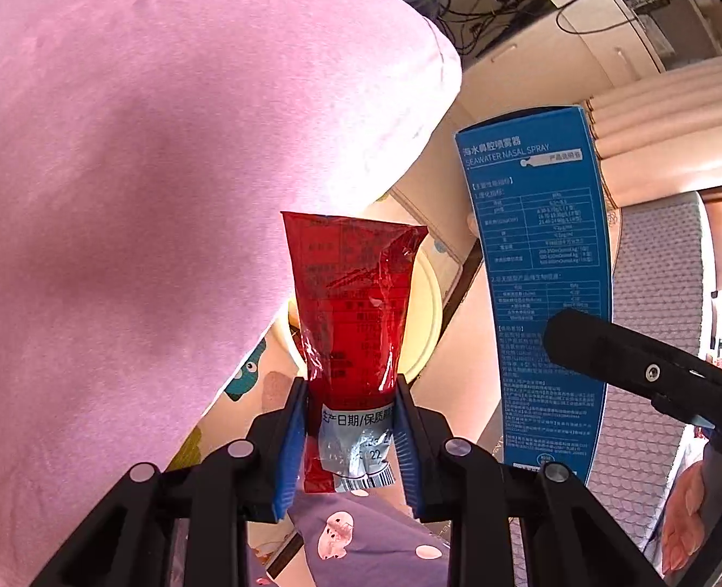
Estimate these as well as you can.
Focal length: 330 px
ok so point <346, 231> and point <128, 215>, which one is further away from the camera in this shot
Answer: point <128, 215>
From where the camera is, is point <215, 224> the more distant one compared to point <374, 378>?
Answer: yes
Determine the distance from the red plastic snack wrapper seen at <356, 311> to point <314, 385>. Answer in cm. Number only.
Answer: 3.1
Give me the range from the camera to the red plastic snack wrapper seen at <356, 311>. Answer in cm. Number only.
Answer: 10.0
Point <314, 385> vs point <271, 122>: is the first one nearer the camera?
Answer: yes
